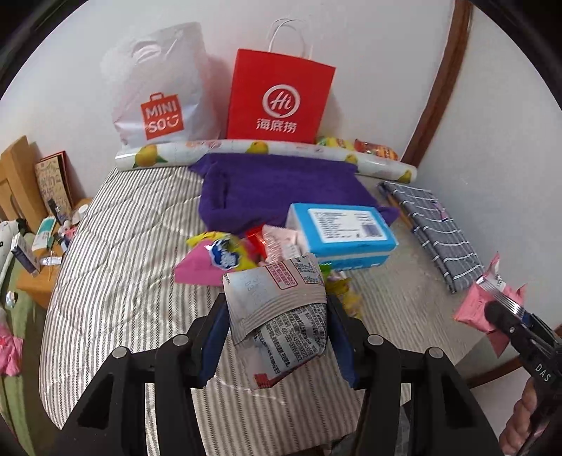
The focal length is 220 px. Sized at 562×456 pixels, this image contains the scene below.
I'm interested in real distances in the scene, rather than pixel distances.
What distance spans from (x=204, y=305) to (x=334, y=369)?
6.65 inches

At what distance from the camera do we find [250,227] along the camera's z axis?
306 millimetres

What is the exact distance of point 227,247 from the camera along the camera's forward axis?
226 mm

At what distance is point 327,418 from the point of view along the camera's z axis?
16.9cm

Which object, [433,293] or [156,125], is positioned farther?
[156,125]

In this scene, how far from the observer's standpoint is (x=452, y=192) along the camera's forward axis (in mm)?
564

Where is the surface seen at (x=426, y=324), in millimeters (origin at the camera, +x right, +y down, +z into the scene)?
(241, 131, 270)

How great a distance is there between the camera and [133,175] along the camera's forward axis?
0.382 meters

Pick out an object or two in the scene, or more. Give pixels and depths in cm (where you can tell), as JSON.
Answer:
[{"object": "red paper bag", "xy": [279, 102], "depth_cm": 41.5}, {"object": "lemon-print roll", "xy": [169, 153], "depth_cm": 38.7}, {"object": "white Miniso bag", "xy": [158, 98], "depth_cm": 31.5}, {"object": "purple cloth tray", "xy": [281, 189], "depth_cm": 42.1}, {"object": "cluttered wooden nightstand", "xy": [39, 277]}, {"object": "silver snack packet", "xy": [281, 316], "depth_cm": 9.2}]

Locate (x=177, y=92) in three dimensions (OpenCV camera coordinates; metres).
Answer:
(-0.200, -0.303, 0.319)

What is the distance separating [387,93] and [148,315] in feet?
2.746

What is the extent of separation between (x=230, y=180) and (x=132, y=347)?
1.112ft

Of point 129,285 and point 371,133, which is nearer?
point 129,285

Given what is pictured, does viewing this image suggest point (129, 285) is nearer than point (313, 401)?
No

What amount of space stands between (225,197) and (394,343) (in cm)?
35.8

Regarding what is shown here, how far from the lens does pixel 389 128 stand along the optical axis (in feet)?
2.060

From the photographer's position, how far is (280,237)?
27.2 cm

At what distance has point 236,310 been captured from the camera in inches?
3.90
